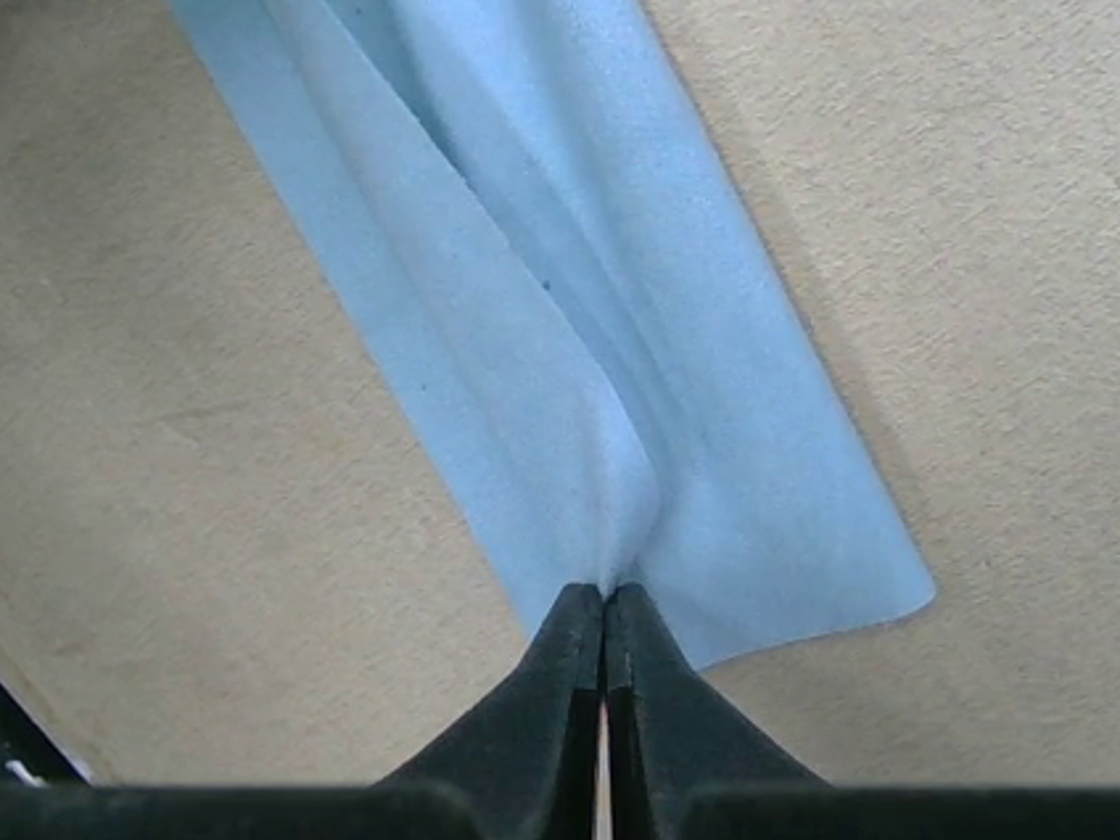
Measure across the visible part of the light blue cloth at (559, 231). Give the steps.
Physical span ≈ 5.7 cm
Endpoints: (362, 332), (715, 153)
Span in the image = √((715 − 362)² + (332 − 153)²) = 396 px
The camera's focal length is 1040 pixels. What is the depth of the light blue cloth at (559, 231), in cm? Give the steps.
Distance from the camera = focal length × physical span / span in the image = 1040 × 5.7 / 396 = 15.0 cm
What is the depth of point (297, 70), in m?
0.142
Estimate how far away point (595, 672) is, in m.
0.111
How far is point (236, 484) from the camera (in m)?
0.164
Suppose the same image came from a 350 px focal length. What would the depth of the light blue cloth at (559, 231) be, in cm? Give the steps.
Distance from the camera = focal length × physical span / span in the image = 350 × 5.7 / 396 = 5.0 cm
